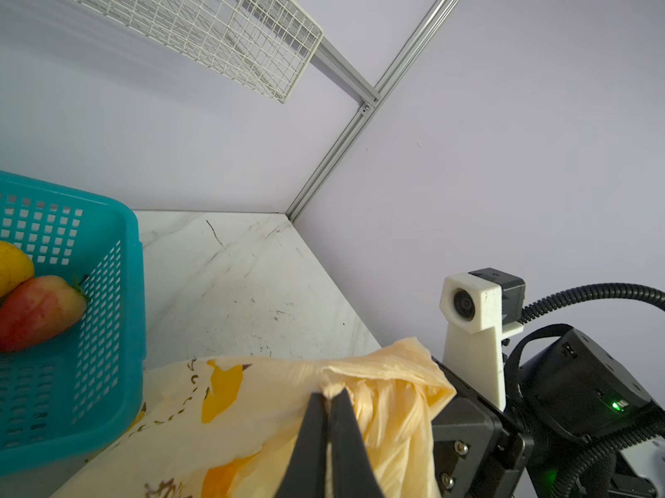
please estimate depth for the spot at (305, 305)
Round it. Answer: 63 centimetres
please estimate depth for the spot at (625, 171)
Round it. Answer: 52 centimetres
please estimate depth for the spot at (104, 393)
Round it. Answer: 25 centimetres
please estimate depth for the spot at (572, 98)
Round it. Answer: 54 centimetres
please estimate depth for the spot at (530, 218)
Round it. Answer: 60 centimetres
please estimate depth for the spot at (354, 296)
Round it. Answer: 82 centimetres
